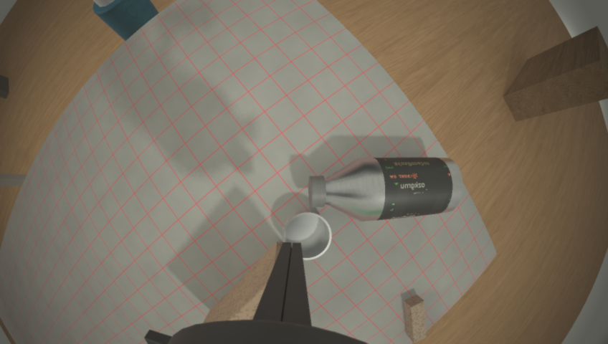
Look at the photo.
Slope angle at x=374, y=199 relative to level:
14°
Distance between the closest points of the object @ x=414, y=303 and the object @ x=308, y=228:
0.144 metres
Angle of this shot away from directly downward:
5°
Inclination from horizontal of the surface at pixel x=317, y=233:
0°
